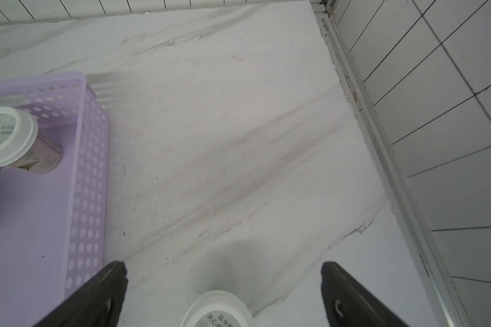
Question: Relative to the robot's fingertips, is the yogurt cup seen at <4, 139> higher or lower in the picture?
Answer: higher

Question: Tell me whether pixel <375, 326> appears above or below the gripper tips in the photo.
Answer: below

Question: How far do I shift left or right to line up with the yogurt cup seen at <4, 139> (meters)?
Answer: left: 0.265 meters

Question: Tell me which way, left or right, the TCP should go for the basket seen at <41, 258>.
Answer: left

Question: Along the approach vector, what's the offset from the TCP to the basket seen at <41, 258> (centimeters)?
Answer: 11.3 centimeters

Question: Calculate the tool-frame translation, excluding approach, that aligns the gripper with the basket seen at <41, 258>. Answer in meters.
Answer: left: 0.235 meters / down: 0.136 meters

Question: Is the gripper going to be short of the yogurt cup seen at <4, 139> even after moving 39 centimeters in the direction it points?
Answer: no

